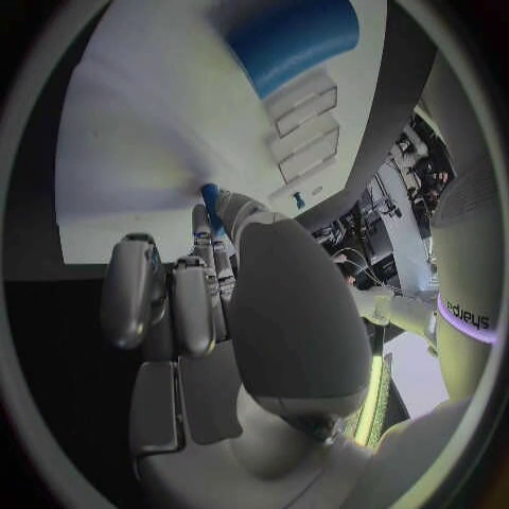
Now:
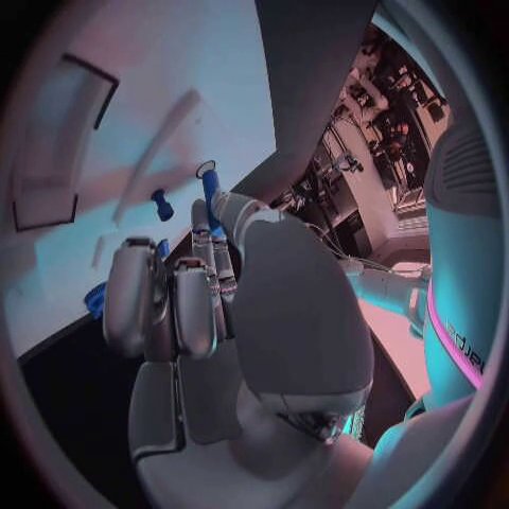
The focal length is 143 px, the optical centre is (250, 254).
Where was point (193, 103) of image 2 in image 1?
[331, 160]
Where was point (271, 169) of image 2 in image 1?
[335, 200]
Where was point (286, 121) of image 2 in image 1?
[354, 173]
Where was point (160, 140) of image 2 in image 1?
[315, 170]
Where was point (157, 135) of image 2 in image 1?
[315, 167]
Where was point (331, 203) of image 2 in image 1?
[369, 242]
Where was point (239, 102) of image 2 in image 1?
[341, 163]
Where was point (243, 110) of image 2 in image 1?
[341, 166]
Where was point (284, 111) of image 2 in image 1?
[355, 168]
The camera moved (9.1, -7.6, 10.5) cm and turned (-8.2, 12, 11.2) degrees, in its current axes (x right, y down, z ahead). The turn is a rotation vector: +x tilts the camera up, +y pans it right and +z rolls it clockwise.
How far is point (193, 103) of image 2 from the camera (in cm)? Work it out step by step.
Same point in image 1: (331, 160)
Lens distortion: too large to triangulate
Depth: about 6.6 cm
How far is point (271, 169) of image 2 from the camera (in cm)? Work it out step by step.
Same point in image 1: (335, 200)
Lens distortion: too large to triangulate
Depth: about 27.4 cm
